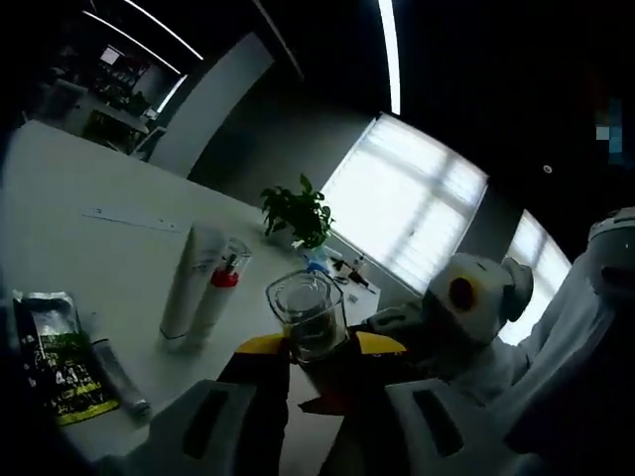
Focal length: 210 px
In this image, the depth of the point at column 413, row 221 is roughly 2.4 m.
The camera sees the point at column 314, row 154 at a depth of 2.7 m.
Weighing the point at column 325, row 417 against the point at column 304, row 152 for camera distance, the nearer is the point at column 325, row 417.
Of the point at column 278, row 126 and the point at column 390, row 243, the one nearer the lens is the point at column 390, row 243.
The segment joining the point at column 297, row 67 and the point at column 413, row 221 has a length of 2.8 m.
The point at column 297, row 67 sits 2.4 m from the camera.
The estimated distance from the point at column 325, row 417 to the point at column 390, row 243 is 2.3 m.
